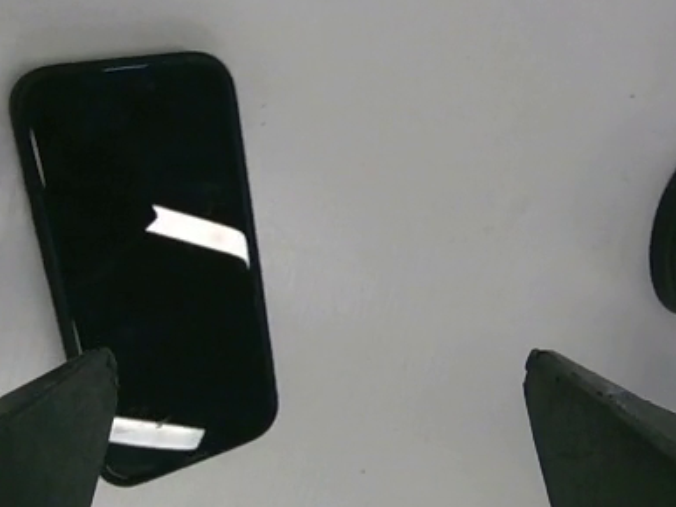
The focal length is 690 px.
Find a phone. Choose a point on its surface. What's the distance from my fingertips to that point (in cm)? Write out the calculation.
Where the fingertips would meet: pixel (318, 363), depth ≈ 14.9 cm
Phone: pixel (126, 142), depth ≈ 23.3 cm
Forward = object depth - fingertip depth = 23.3 - 14.9 = 8.4 cm
Right of the fingertips ≈ -6.6 cm
Down from the fingertips ≈ -6.5 cm
Total distance = √(forward² + right² + down²) = √(8.4² + (-6.6)² + (-6.5)²) = 12.5 cm
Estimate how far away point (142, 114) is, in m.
0.233
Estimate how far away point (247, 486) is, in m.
0.299
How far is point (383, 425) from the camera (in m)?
0.334
